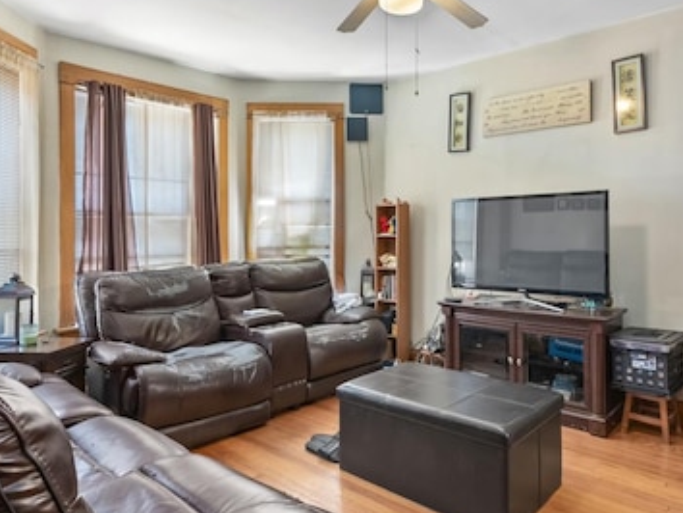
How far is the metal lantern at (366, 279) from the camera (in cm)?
477.0
